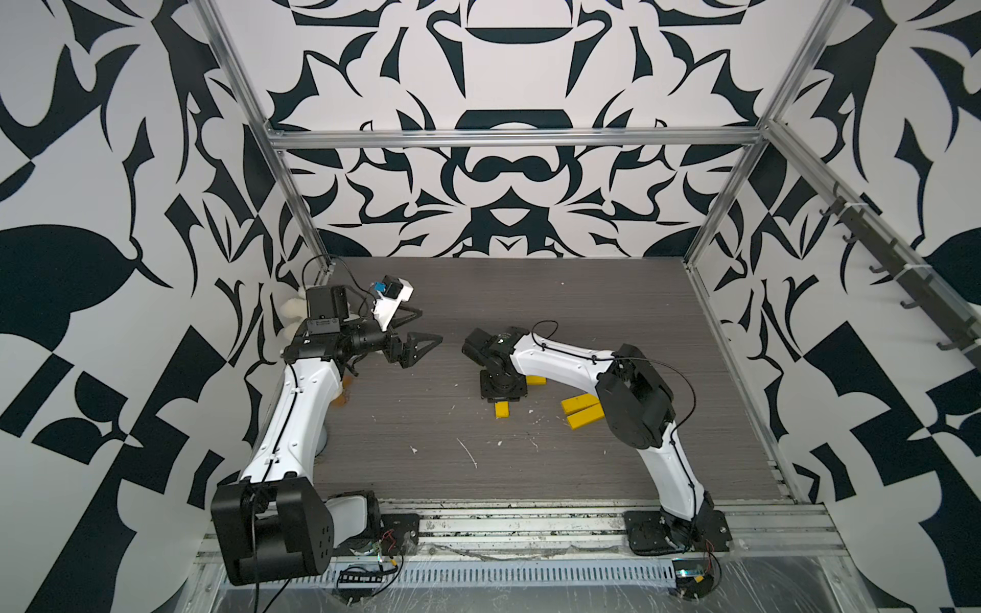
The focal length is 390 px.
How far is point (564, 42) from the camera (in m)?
0.797
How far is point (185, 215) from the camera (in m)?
0.728
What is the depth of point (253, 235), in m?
0.911
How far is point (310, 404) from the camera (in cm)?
49.0
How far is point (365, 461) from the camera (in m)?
0.851
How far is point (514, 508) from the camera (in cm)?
80.6
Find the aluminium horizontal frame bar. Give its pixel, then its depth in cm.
(355, 137), 94.9 cm
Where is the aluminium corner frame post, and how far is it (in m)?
(816, 42), 0.778 m
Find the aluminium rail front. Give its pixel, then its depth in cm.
(775, 533), 77.4 cm
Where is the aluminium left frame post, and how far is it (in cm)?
(216, 37), 76.1 cm
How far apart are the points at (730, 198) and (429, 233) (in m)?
0.867
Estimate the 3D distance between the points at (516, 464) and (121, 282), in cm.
77.0
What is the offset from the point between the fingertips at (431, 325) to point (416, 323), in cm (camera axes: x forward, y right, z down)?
1.6, -3.2, -0.3
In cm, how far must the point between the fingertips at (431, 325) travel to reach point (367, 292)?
15.8
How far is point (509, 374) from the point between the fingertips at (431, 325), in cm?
18.1
